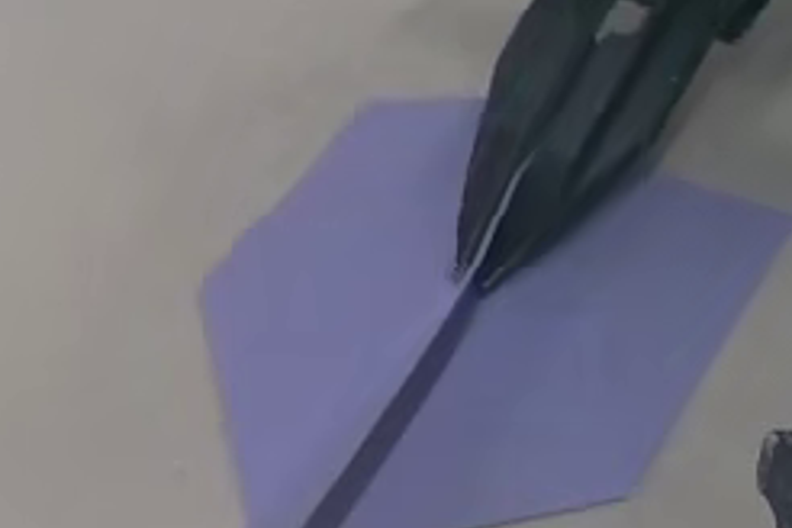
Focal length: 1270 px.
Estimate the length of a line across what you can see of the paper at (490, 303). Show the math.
Real size ≈ 11.6 cm
Edges: (225, 399), (764, 206)
Size in the image = sqrt((764 - 225)^2 + (399 - 206)^2) = 573 px
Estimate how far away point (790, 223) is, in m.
0.251
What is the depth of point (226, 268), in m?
0.271
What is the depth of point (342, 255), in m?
0.266
